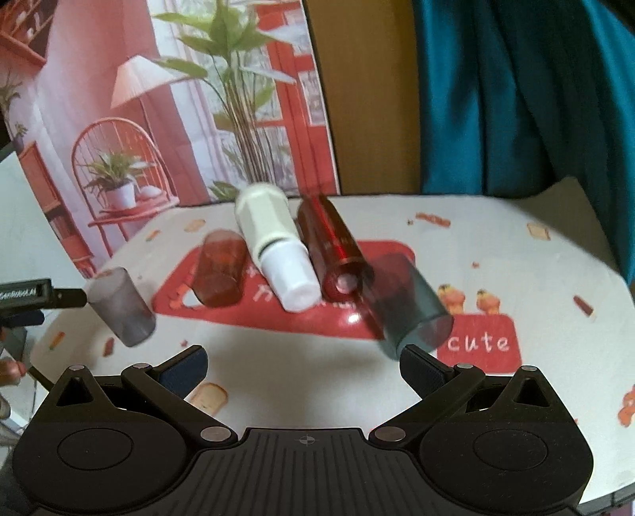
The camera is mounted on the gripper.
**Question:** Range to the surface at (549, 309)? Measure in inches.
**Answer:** 10.6 inches

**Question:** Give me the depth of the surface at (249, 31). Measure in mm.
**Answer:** 531 millimeters

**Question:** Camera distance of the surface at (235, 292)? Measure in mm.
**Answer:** 376 millimeters

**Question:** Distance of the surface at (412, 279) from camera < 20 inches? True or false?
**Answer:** true

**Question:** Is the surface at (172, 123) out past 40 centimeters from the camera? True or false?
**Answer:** true

